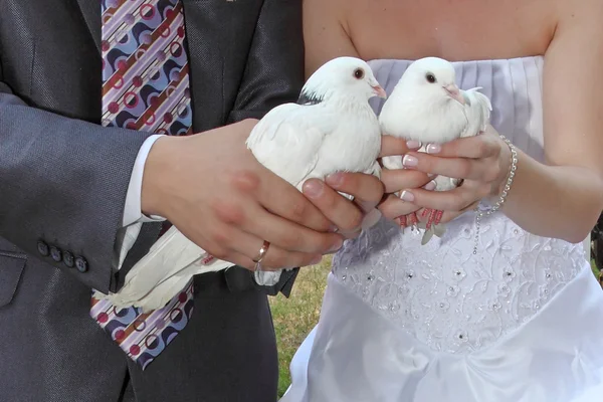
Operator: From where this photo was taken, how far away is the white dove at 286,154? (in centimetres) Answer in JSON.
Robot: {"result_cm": 73.5}
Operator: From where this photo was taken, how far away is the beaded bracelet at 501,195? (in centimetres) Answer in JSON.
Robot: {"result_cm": 85.5}
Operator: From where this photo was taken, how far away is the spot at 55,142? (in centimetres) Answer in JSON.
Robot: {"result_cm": 71.5}
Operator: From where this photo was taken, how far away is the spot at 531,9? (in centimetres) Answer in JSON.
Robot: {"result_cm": 97.6}
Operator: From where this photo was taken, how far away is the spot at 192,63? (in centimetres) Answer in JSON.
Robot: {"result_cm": 84.4}
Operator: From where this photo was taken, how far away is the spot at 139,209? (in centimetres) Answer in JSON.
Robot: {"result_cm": 73.8}
